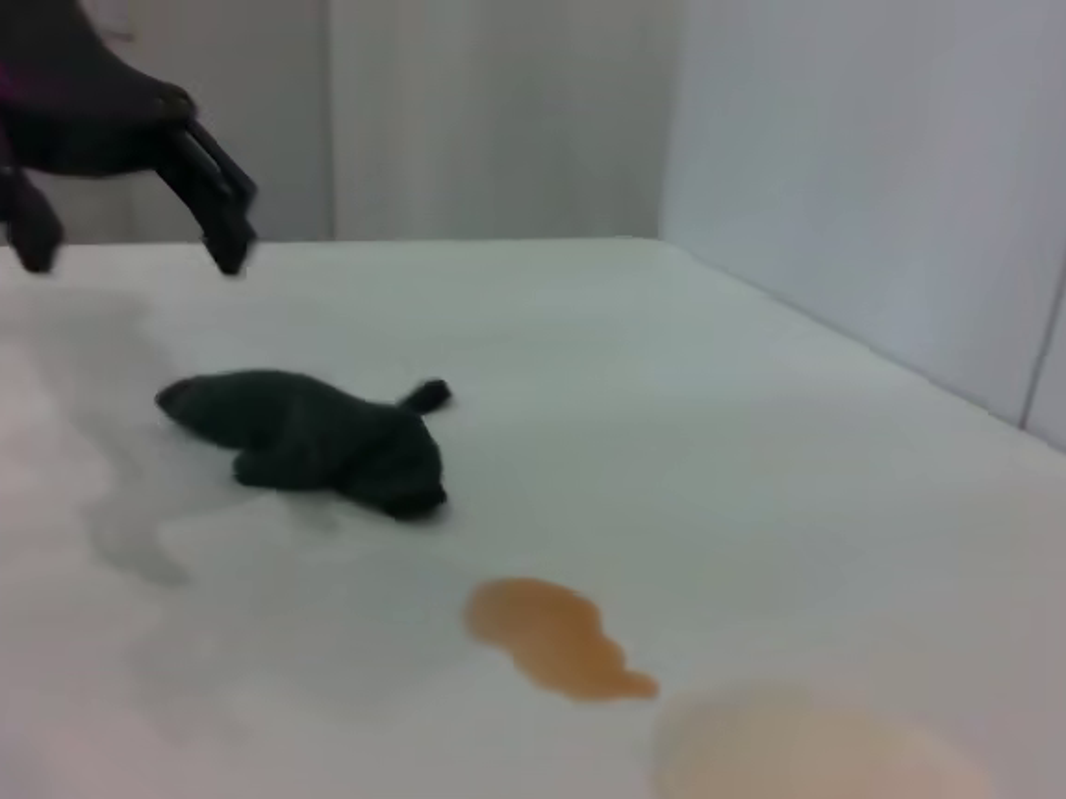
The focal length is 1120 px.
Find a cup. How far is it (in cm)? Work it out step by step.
Pixel: (829, 798)
Edge pixels: (651, 786), (994, 786)
Size in the image = 994 - 651 = 343 px
Actual size ≈ 10.8 cm
Depth = focal length · actual size / size in the image = 1120 · 10.8 / 343 = 35.3 cm
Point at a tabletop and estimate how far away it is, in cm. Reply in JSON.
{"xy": [662, 371], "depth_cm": 64.5}
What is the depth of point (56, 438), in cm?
49.6
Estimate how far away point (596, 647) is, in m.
0.39
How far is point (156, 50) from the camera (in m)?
1.69
